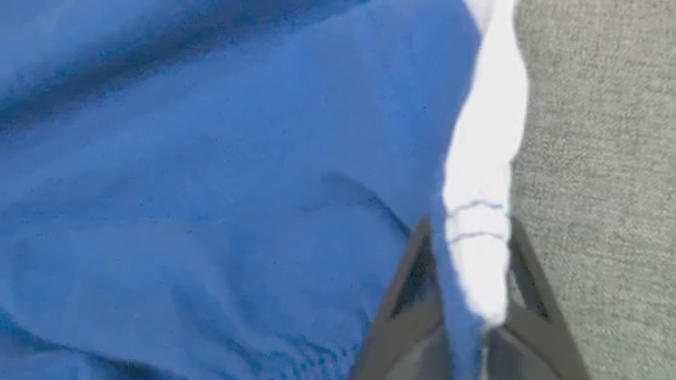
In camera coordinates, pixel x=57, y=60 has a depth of 17 cm.
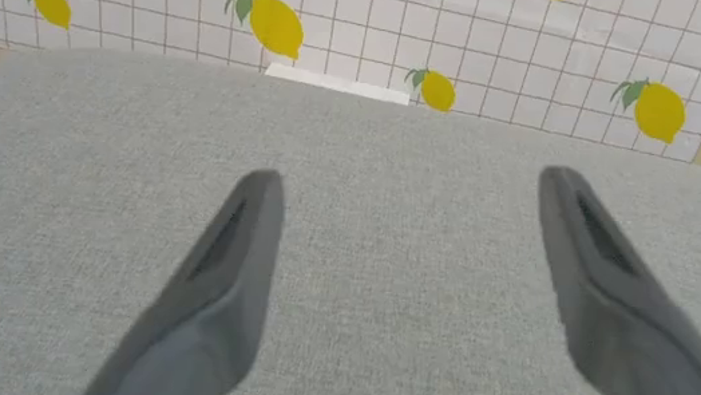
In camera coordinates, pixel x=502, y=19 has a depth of 89 cm.
